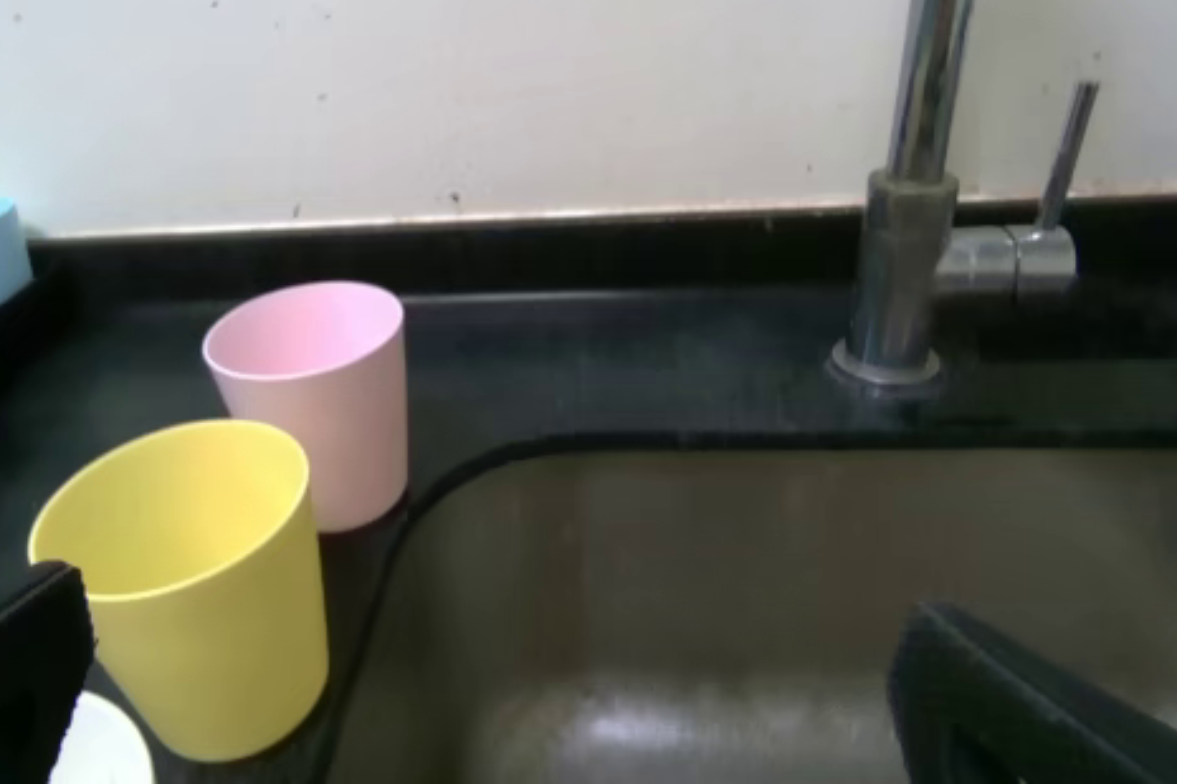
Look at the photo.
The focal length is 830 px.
> In this wrist-camera shot, is the yellow cup near (180,519) to the right or the left of the faucet?
left
> If the pink cup near (305,345) stays put, which way does the faucet go to reach it, right or left?
left
> if the fingers only open to 20 centimeters, is the yellow cup near (180,519) narrow enough for them? (yes/no)
Yes.
> Considering only the vertical axis of the image, is the yellow cup near (180,519) down or up from the faucet?
down
> In the image, going from the pink cup near (305,345) to the yellow cup near (180,519), is the direction up or down?
down
